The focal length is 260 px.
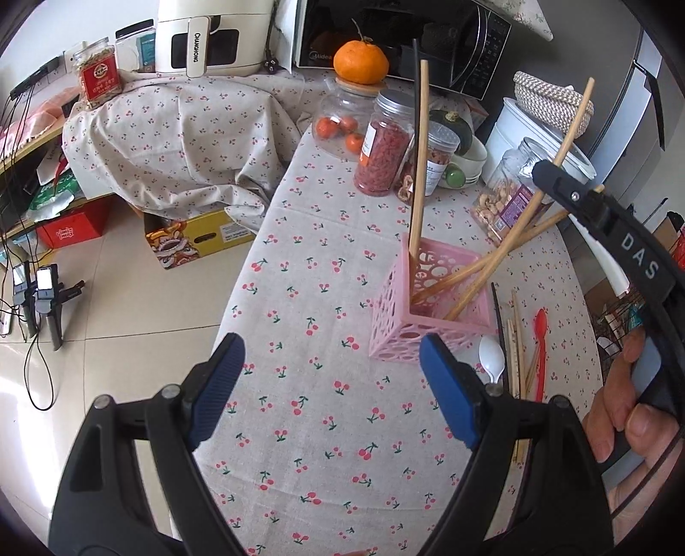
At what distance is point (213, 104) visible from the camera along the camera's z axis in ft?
1.203

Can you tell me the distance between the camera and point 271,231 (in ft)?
0.990

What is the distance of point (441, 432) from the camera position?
0.663 feet

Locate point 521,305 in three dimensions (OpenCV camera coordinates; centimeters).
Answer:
(27.3, 5.3, 30.4)

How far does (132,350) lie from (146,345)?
0.044 metres

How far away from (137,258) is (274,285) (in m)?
0.578

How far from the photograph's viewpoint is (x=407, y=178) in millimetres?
343

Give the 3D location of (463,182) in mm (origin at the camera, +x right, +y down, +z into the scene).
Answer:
(188, -123, 328)

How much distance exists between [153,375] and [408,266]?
573 mm

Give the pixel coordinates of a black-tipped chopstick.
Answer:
(415, 154)

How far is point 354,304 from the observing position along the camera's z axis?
0.883ft

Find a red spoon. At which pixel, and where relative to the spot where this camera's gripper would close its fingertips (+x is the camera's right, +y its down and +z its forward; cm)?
(540, 338), offset (29.1, 6.3, 13.9)

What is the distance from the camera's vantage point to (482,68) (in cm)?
38.5

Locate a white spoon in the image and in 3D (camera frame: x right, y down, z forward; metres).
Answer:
(491, 357), at (0.180, 0.100, 0.243)

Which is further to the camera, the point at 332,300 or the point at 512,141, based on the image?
the point at 512,141

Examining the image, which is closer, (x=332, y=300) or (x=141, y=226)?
(x=332, y=300)

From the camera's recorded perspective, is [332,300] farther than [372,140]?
No

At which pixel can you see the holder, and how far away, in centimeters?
[398,317], 16.7 centimeters

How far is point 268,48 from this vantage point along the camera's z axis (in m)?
0.381

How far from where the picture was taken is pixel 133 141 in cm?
35.3

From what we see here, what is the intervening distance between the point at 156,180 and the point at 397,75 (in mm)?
533
